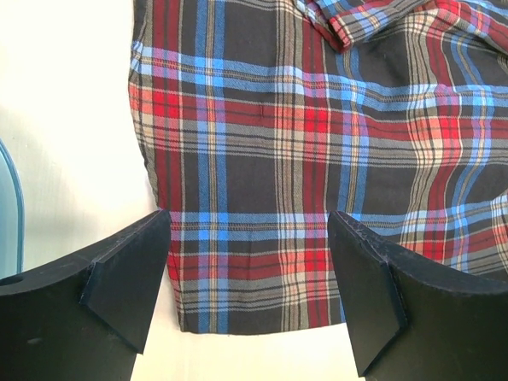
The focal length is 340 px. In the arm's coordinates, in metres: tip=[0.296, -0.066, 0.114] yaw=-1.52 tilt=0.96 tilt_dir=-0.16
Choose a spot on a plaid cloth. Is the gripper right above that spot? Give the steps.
Plaid cloth: pixel (298, 95)
Where the gripper would land: (215, 209)
Error right in the picture ≈ 0.061 m
Error up in the picture ≈ 0.086 m
Picture right, in the arm's axes = (cos(yaw), sin(yaw)) = (cos(-1.52), sin(-1.52)) = (0.051, -0.999)
Picture up, in the arm's axes = (-sin(yaw), cos(yaw)) = (0.999, 0.051)
Move = error right * picture right + error up * picture up = 0.061 * (0.051, -0.999) + 0.086 * (0.999, 0.051) = (0.089, -0.057) m
New position = tip + move = (0.296, -0.066) + (0.089, -0.057) = (0.385, -0.123) m
Distance to move = sqrt(0.089^2 + (-0.057)^2) = 0.106 m
Lined up (within 0.02 m)? 0.106 >= 0.02, so no
